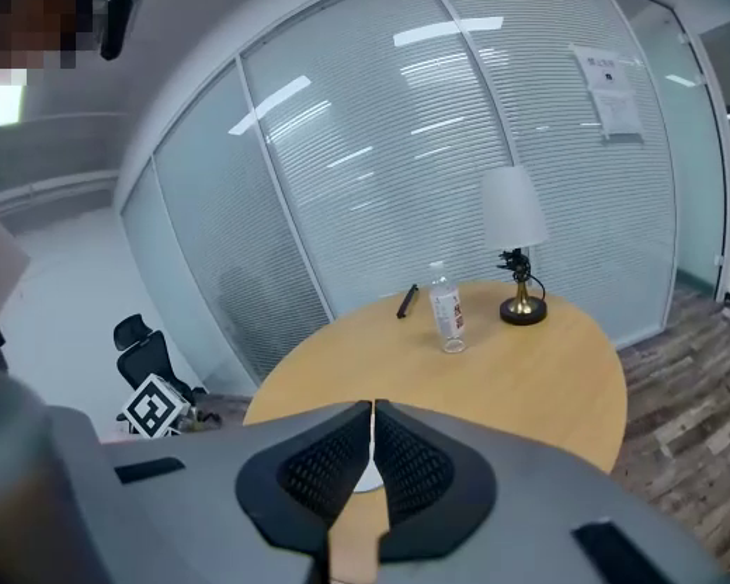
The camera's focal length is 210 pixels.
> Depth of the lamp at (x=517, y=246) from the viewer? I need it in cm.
40.6 centimeters.
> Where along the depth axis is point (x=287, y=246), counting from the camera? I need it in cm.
120.7 centimeters.
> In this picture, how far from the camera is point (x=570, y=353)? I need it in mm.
331 millimeters.
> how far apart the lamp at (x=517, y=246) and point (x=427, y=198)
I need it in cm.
60.5 centimeters.
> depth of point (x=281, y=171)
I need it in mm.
1059 millimeters.
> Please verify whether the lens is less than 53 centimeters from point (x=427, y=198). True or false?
False.
